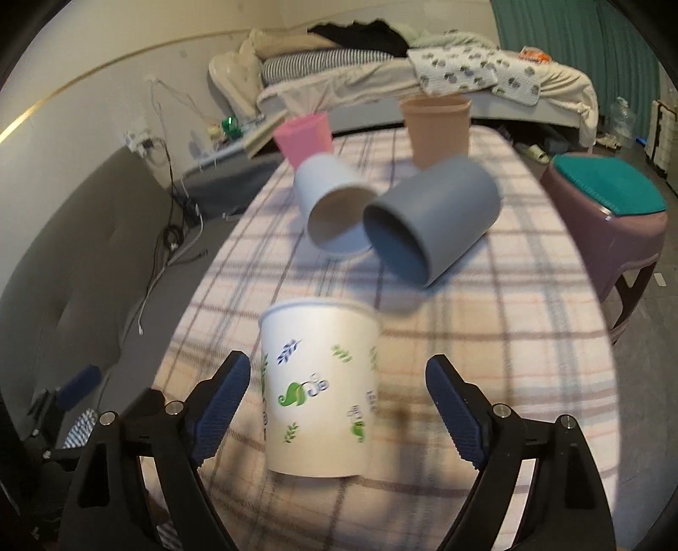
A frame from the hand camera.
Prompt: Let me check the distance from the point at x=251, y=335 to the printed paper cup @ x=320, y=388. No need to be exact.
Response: Around 12 cm.

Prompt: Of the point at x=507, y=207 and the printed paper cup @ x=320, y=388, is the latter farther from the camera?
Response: no

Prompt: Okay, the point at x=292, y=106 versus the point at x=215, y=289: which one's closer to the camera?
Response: The point at x=215, y=289 is closer to the camera.

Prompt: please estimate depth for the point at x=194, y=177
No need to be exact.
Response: 81 cm.

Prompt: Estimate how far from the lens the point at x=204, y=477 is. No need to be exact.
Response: Estimated at 13 cm.

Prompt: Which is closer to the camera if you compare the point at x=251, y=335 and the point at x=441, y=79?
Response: Closer: the point at x=251, y=335

